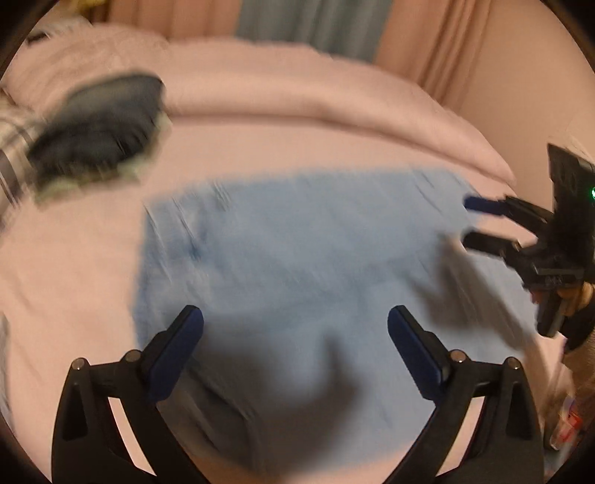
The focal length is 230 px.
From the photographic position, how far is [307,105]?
0.407 meters

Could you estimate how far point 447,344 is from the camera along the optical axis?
0.568ft

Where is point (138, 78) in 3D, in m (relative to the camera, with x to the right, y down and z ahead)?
(-0.254, -0.265, 0.229)

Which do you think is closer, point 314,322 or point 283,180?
point 314,322

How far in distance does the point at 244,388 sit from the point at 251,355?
0.025m

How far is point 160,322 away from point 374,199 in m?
0.269

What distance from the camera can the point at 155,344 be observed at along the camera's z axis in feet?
0.243

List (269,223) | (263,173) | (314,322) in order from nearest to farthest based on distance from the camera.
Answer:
(314,322), (269,223), (263,173)

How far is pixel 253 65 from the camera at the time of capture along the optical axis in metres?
0.498

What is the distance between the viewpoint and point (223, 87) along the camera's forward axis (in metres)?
0.354

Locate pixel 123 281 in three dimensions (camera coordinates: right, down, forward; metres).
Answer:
(-0.152, 0.033, 0.158)

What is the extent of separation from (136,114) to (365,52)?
1181 millimetres

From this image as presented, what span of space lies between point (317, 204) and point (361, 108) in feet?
1.066

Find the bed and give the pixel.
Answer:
[74, 283]

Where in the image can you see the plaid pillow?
(10, 149)

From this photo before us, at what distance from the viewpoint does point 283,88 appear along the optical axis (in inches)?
15.03

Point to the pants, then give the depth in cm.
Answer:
(298, 257), 20.8 cm

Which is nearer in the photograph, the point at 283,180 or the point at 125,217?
the point at 125,217

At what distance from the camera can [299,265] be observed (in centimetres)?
20.2

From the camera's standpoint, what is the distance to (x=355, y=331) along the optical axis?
0.171m
